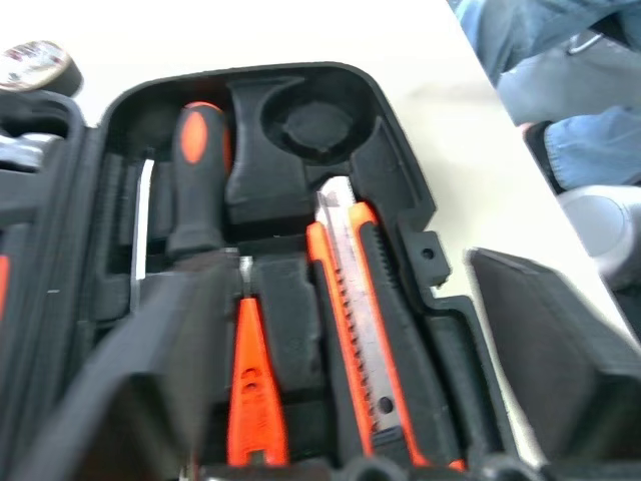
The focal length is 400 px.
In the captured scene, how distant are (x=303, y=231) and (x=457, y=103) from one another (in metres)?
0.129

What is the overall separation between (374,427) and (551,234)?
12.4 cm

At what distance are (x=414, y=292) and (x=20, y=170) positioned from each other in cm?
18.0

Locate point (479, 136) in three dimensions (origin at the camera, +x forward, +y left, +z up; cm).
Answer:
(21.5, -8.6, 5.7)

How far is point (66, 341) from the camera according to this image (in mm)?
132

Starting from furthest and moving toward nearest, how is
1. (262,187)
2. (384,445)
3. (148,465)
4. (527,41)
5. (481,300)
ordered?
(527,41), (262,187), (384,445), (481,300), (148,465)

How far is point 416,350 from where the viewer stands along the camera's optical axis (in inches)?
5.38

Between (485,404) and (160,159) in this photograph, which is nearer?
(485,404)

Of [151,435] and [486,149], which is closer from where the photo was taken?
[151,435]

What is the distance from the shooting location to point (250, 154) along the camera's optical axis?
0.178 metres

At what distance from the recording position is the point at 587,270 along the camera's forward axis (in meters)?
0.174

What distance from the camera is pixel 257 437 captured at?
12.3cm

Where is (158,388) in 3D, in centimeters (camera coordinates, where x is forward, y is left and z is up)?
(6.5, 2.7, -2.4)

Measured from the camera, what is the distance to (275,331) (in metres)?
0.140

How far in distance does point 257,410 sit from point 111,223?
9.5 cm

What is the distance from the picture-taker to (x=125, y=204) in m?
0.171

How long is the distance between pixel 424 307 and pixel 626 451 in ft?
0.265

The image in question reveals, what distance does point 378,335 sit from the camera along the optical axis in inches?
5.52

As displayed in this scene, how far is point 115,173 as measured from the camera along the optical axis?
0.174 meters

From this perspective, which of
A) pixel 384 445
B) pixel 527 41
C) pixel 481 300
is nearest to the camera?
pixel 481 300

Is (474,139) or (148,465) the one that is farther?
(474,139)

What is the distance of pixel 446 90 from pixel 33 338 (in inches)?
9.23

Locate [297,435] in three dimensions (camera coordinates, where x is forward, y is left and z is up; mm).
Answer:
(130, 7, -64)
